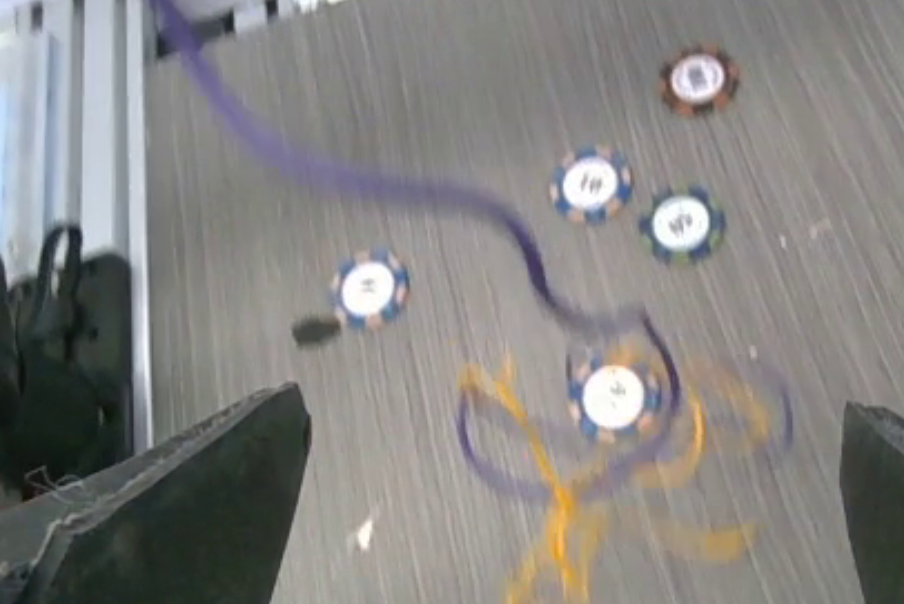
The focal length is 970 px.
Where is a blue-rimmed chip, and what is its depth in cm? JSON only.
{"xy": [591, 186], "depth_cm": 47.3}
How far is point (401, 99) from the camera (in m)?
0.52
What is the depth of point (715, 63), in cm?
48.5
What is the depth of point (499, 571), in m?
0.41
